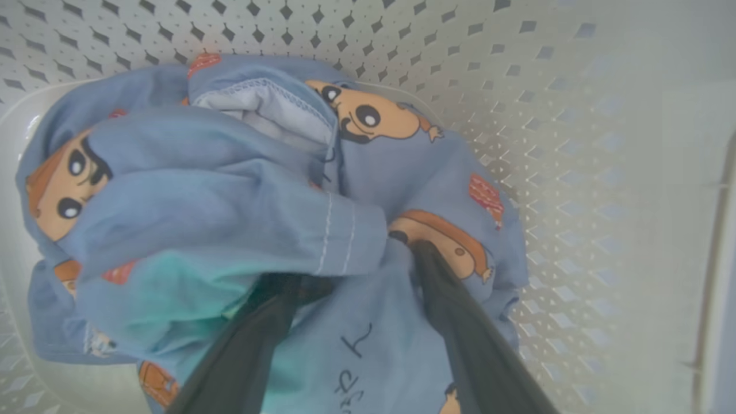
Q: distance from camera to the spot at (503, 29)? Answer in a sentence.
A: The spot at (503, 29) has a depth from the camera of 15.0 centimeters.
